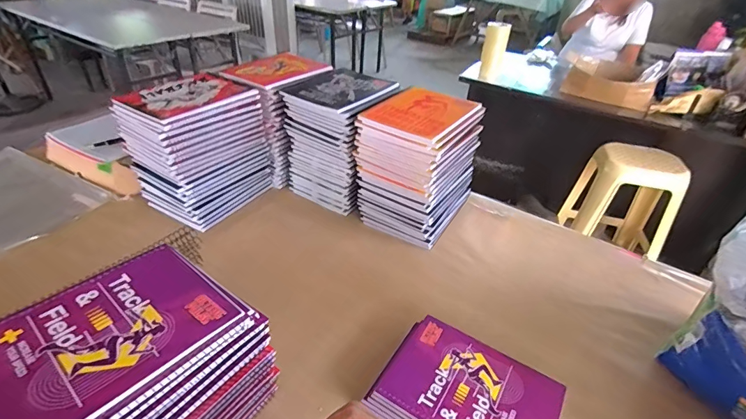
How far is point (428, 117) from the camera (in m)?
0.733
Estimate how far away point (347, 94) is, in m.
0.810
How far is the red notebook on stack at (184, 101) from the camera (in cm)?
73.3
